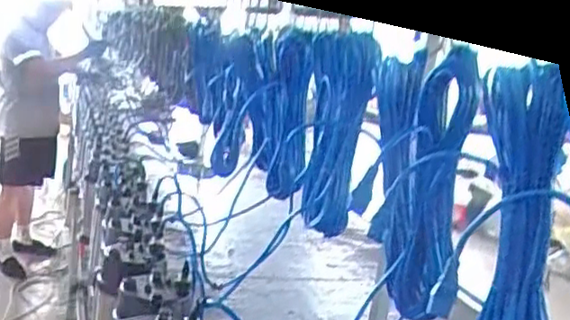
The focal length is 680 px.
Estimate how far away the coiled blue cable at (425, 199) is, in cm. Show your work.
Opposite edges: (454, 46), (421, 319)
Actual size: about 37.6 cm
Apparent size = sqrt((454 - 421)^2 + (319 - 46)^2) = 275 px
Distance = focal length * actual size / apparent size = 680 * 37.6 / 275 = 93.0 cm
